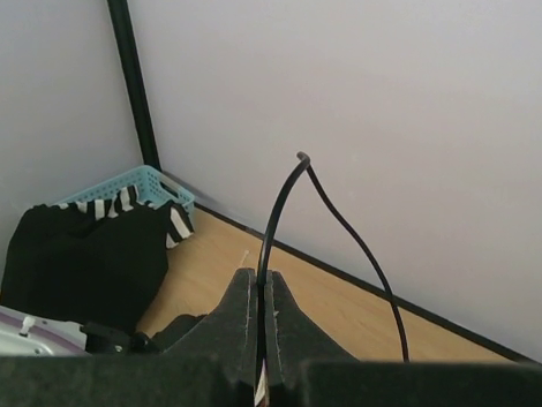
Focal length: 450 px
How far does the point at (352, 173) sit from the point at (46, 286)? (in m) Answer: 0.567 m
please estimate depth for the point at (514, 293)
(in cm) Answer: 68.8 cm
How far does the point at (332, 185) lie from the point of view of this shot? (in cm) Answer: 82.5 cm
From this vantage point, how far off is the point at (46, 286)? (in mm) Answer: 783 mm
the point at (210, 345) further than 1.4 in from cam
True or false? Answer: true
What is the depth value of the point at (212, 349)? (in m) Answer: 0.080 m
